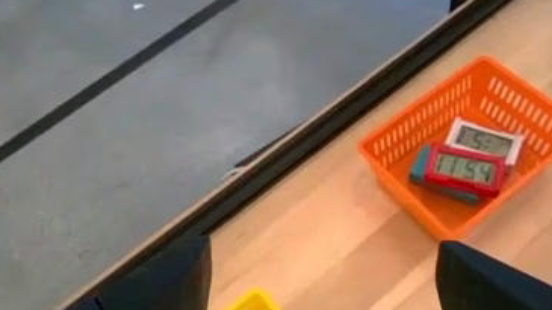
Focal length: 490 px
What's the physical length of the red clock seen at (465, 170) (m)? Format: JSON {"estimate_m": 0.060}
